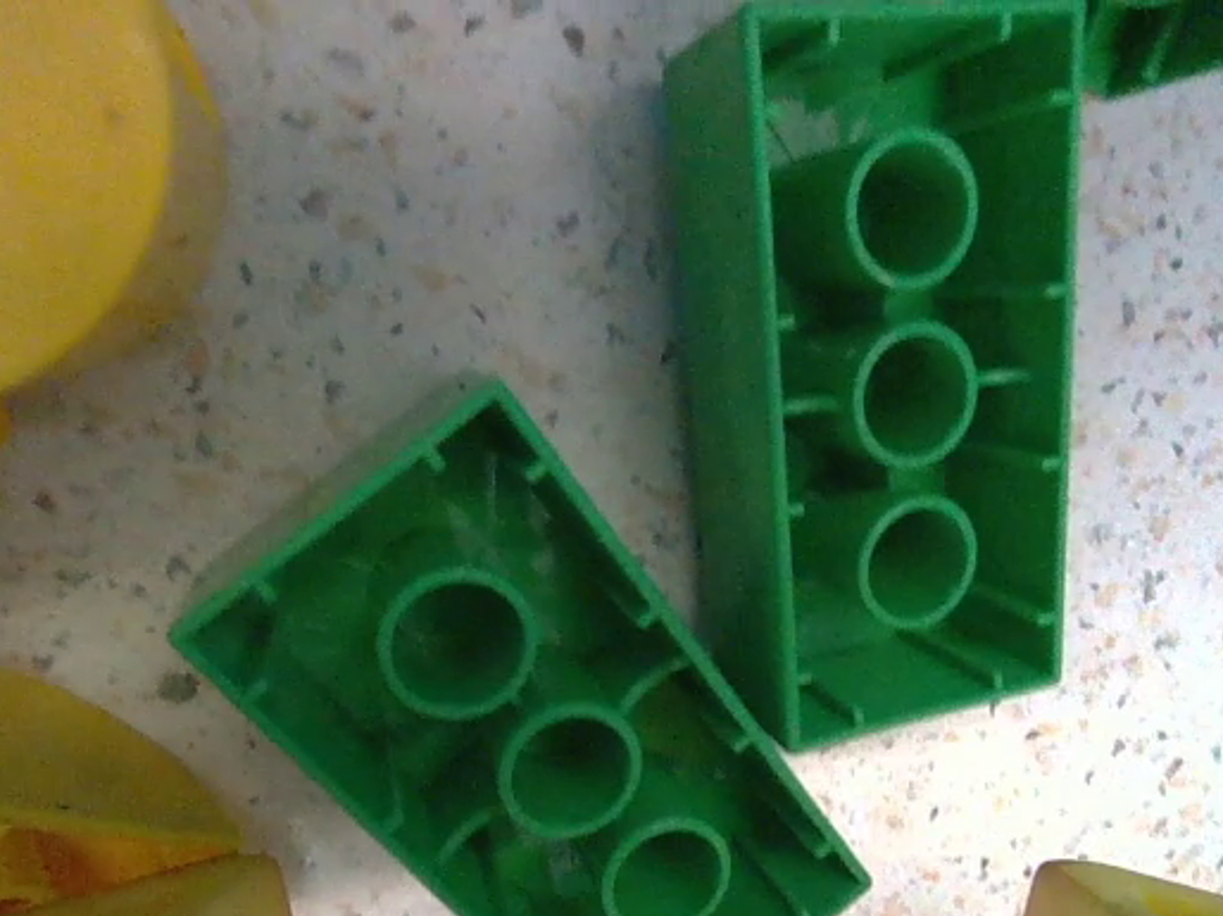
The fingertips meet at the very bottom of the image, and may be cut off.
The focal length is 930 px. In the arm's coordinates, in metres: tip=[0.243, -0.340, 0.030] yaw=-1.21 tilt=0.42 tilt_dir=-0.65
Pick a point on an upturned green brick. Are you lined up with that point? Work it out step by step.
Upturned green brick: pixel (524, 762)
Going straight down, the gripper lands at: (652, 910)
Offset right in the image: about -0.012 m
Offset up in the image: about 0.017 m
Image right, in the arm's axes = (cos(yaw), sin(yaw)) = (cos(-1.21), sin(-1.21)) = (0.353, -0.936)
Image up, in the arm's axes = (-sin(yaw), cos(yaw)) = (0.936, 0.353)
Move = offset right * image right + offset up * image up = -0.012 * (0.353, -0.936) + 0.017 * (0.936, 0.353) = (0.012, 0.017) m
Goal = tip + move = (0.243, -0.340) + (0.012, 0.017) = (0.255, -0.323) m
Length of the move = sqrt(0.012^2 + 0.017^2) = 0.021 m
Lined up (within 0.02 m)? 0.021 >= 0.02, so no
